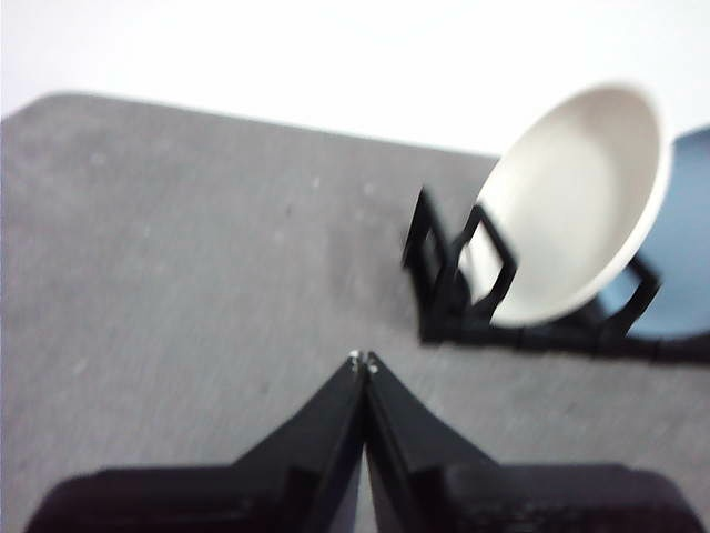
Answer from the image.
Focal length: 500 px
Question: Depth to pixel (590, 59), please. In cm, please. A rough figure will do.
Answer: The estimated depth of pixel (590, 59) from the camera is 74 centimeters.

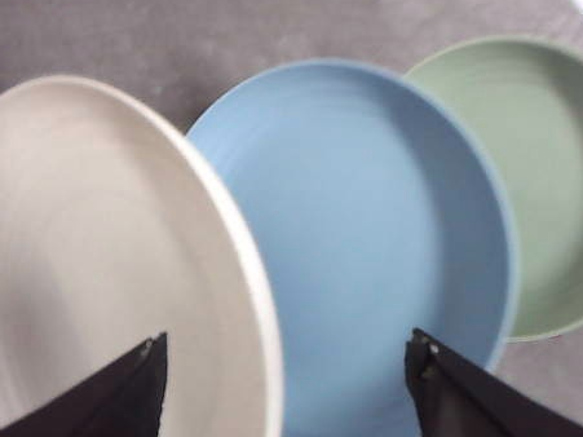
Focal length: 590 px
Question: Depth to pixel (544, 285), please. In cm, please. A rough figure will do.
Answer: The estimated depth of pixel (544, 285) from the camera is 38 centimeters.

